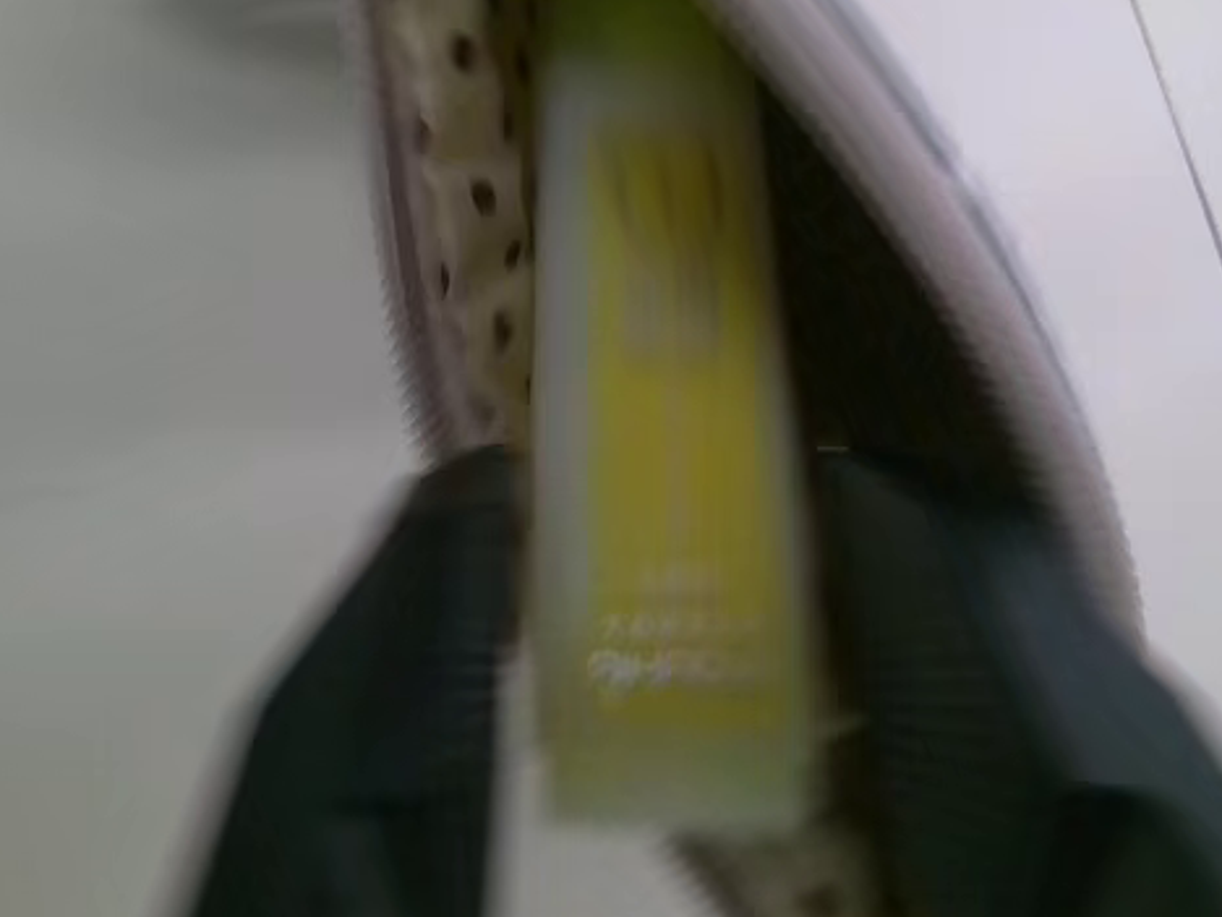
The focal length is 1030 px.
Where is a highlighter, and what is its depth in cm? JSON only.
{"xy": [651, 484], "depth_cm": 9.1}
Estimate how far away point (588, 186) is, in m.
0.103
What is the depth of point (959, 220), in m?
0.073
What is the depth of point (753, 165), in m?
0.102
